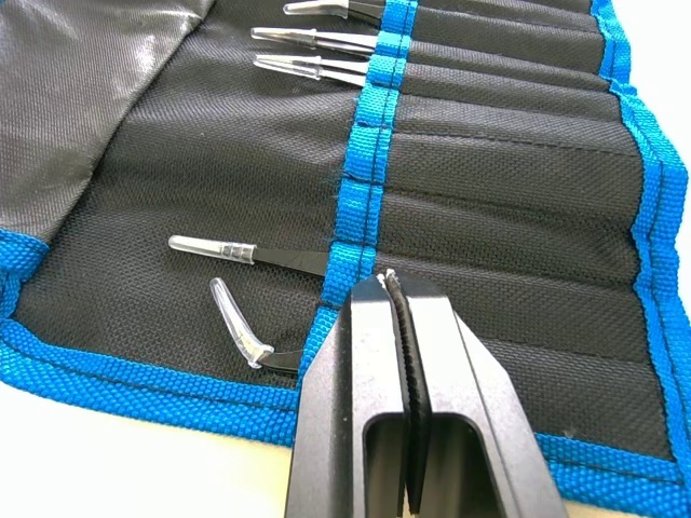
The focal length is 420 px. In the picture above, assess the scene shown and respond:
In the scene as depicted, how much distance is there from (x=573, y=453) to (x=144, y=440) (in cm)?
9.3

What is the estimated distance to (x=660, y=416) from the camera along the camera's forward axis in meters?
0.09

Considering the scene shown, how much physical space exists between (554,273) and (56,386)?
0.13m

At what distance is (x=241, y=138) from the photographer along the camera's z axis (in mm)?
127

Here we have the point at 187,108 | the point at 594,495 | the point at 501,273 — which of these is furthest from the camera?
the point at 187,108

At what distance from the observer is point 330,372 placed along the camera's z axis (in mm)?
65

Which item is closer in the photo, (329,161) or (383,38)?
(329,161)

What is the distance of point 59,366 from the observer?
10.0cm

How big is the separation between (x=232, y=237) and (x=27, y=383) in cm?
5.9

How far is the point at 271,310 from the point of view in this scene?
0.11 metres

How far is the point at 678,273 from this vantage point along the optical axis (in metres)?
0.11

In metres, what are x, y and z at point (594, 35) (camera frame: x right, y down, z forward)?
(0.097, -0.086, 0.162)

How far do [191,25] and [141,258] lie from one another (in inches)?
3.90

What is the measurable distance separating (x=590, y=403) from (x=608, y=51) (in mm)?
135

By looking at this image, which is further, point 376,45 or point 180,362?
point 376,45

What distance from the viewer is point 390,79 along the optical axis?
141 mm

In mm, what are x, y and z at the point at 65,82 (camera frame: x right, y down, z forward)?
(-97, -61, 147)

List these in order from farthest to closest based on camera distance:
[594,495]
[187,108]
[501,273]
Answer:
[187,108], [501,273], [594,495]

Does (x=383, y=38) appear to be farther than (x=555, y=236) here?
Yes

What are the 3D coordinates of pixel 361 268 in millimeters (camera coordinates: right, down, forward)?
(5, 3, 110)

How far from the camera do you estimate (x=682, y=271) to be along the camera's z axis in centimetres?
11.3

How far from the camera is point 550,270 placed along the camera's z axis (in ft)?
0.37

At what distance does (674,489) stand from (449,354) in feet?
0.21
